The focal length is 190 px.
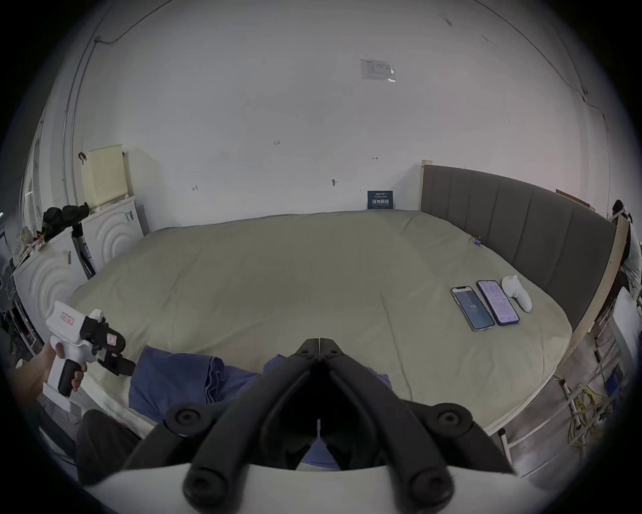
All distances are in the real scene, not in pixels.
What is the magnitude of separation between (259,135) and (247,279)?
3.093 ft

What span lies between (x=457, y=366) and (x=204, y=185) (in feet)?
4.948

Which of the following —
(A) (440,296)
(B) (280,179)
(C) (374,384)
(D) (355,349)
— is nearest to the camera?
(C) (374,384)

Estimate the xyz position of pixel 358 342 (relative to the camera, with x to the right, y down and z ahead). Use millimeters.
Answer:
(69, 155, 322)

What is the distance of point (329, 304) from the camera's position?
41.5cm

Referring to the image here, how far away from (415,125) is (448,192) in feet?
1.793

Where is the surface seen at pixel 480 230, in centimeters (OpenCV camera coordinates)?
(62.6, -10.5, 56.8)

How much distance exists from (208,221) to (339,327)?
1.262m

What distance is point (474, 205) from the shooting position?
1.961 feet

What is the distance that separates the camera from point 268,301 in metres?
0.429

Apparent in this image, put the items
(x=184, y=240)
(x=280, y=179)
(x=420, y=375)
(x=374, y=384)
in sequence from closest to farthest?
(x=374, y=384) < (x=420, y=375) < (x=184, y=240) < (x=280, y=179)

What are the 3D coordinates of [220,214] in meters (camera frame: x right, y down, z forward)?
(-0.699, -0.297, 1.183)

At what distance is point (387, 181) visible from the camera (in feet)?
3.667

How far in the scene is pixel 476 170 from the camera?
1039 millimetres

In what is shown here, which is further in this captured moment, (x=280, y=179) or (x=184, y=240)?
(x=280, y=179)

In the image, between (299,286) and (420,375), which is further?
(299,286)

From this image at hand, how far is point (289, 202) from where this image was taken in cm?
117.1

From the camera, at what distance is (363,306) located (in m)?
0.402

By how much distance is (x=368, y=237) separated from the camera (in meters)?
0.731

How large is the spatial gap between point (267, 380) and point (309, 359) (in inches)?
0.97

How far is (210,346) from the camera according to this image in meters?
0.306

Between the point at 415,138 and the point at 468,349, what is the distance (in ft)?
4.031
